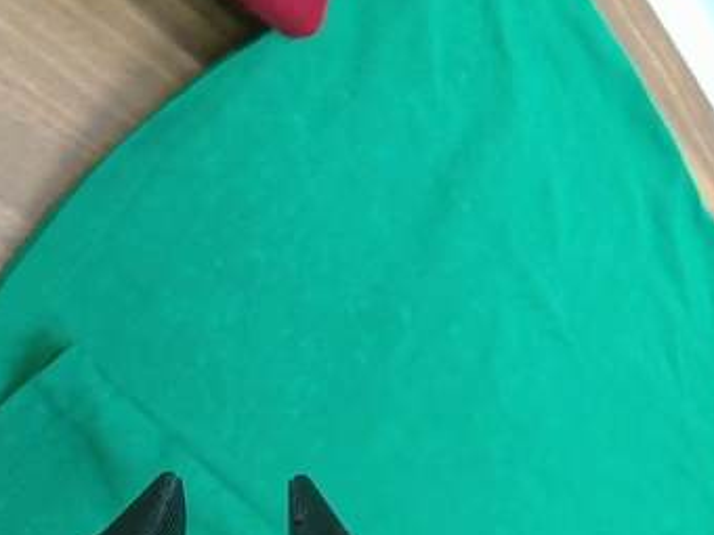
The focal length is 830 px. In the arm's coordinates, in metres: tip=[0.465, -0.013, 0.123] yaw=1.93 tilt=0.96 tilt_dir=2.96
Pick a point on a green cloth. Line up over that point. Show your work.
Green cloth: at (408, 263)
Where the gripper would land: (31, 429)
Offset right in the picture ≈ 0.144 m
Offset up in the picture ≈ 0.050 m
Picture right, in the arm's axes = (cos(yaw), sin(yaw)) = (cos(1.93), sin(1.93)) = (-0.352, 0.936)
Picture up, in the arm's axes = (-sin(yaw), cos(yaw)) = (-0.936, -0.352)
Move = offset right · picture right + offset up · picture up = 0.144 · (-0.352, 0.936) + 0.050 · (-0.936, -0.352) = (-0.097, 0.117) m
Goal = tip + move = (0.465, -0.013) + (-0.097, 0.117) = (0.368, 0.104) m
Length of the move = √((-0.097)² + 0.117²) = 0.152 m
Lined up already (within 0.02 m)? 0.152 ≥ 0.02, so no
